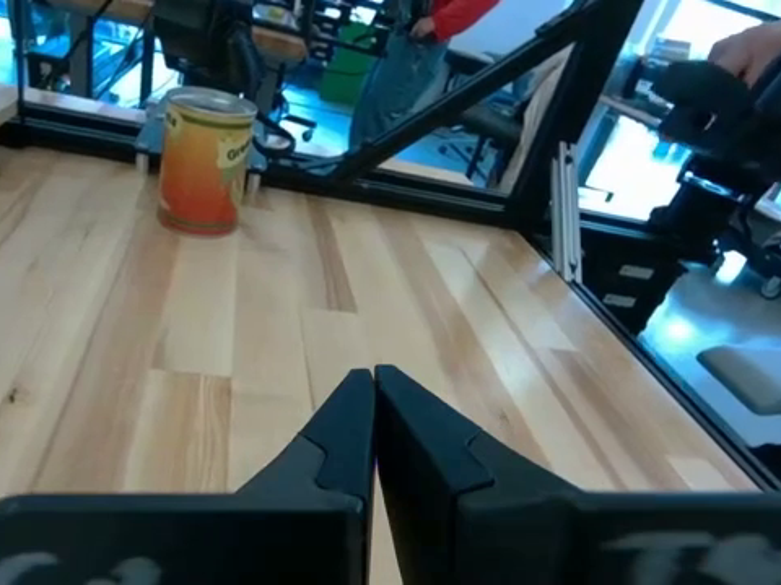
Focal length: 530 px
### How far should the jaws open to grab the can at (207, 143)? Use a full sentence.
From the image, the width of the can at (207, 143) is estimated at 2.5 in.

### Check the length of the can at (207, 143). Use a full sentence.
The maximum extent of the can at (207, 143) is roughly 4.3 in.

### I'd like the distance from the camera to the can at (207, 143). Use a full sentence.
The estimated depth of the can at (207, 143) from the camera is 15.0 in.

